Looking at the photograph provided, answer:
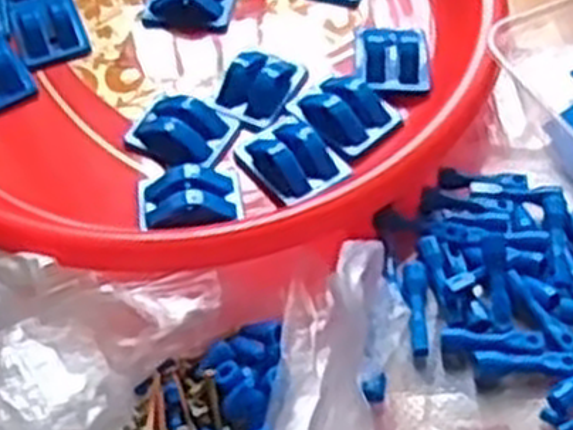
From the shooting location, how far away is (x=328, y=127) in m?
0.481

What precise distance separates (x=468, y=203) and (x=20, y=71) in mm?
222

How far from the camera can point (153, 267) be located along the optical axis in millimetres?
412

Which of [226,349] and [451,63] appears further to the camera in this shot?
[451,63]

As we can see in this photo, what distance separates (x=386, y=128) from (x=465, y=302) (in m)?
0.096

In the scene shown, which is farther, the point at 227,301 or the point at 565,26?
the point at 565,26

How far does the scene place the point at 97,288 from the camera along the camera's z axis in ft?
1.338

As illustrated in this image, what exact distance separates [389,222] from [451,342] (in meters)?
0.056

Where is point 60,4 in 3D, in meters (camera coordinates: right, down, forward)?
(-0.114, -0.105, 0.528)

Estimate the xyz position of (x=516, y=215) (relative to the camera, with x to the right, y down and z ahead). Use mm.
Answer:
(93, -1, 449)

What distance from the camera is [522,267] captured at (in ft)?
1.409

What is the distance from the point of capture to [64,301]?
408 millimetres

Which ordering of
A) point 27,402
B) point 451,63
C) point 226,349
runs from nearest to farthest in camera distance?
point 27,402, point 226,349, point 451,63

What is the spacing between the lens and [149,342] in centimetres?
39.6

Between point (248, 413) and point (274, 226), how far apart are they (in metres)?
0.075

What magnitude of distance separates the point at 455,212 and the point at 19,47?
9.04 inches

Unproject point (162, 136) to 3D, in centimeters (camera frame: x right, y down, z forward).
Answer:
(-5.5, -3.4, 47.1)

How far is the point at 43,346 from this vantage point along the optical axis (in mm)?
387

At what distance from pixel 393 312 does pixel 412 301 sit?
12mm

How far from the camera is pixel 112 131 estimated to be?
491 mm

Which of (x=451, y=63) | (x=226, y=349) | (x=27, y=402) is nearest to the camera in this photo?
(x=27, y=402)

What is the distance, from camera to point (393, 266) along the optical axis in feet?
1.418
